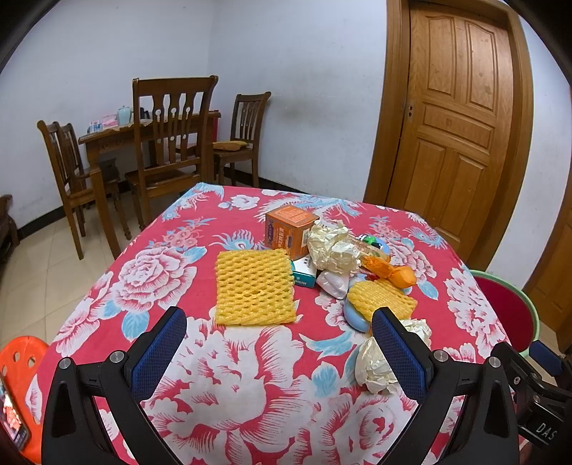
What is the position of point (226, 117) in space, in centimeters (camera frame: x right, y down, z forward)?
(-55.3, -128.6, 192.1)

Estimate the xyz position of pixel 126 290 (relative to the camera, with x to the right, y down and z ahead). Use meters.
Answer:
(-0.181, 0.054, 0.209)

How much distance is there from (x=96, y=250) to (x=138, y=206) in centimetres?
45.5

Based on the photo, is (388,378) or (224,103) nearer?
(388,378)

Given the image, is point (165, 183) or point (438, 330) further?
point (165, 183)

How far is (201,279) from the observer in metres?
0.24

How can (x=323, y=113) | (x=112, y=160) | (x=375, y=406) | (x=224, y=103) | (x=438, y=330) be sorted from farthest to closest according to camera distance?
(x=224, y=103) > (x=112, y=160) > (x=323, y=113) > (x=438, y=330) > (x=375, y=406)

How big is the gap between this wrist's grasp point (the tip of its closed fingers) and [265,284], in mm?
85

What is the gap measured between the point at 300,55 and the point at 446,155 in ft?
4.26

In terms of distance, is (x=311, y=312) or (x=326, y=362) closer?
(x=326, y=362)

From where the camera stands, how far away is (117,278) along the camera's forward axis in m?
0.22

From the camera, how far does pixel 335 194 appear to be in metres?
1.56

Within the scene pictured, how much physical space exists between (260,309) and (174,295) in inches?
3.86

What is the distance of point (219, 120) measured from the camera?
1980 mm

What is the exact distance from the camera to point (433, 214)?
1.30 meters

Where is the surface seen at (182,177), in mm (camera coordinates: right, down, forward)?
(-505, -344, 1015)

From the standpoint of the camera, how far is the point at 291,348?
0.18 metres

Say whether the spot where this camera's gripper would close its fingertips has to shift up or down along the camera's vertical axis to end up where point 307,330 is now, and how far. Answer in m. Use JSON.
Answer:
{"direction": "down", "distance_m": 0.046}

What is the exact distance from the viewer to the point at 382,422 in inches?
4.66

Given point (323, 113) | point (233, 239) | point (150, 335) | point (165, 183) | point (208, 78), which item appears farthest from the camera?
point (323, 113)

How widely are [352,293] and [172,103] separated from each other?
1021mm

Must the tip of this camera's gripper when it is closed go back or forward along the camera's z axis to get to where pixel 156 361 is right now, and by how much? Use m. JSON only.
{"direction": "back", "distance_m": 0.059}

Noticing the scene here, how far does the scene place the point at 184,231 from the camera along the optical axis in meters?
0.33

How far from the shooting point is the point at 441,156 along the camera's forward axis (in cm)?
111.2

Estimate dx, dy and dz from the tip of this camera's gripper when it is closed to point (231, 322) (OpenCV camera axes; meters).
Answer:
(-0.045, 0.036, 0.058)

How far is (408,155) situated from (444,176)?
30.5 centimetres

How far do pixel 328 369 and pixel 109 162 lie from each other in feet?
7.47
